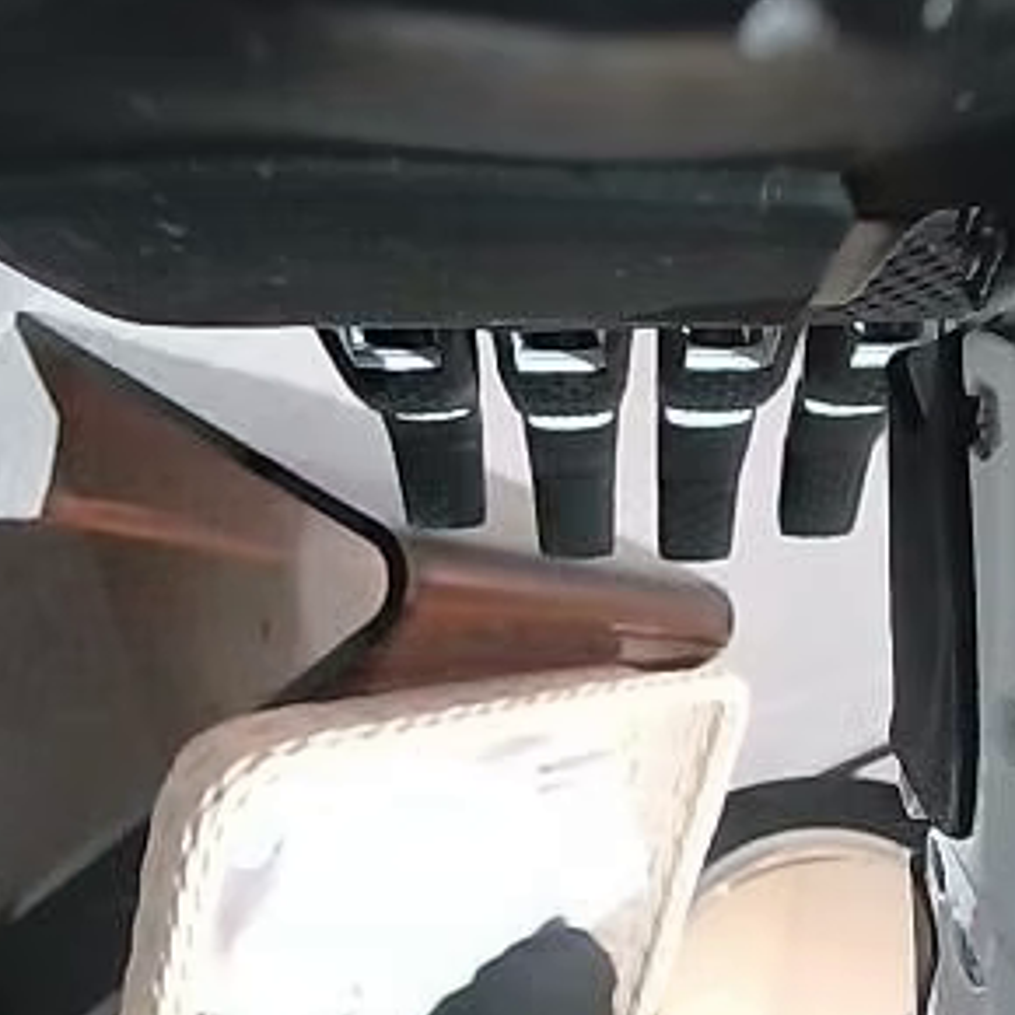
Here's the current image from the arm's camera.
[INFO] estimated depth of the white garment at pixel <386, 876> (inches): 16.9
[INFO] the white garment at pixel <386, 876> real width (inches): 6.9
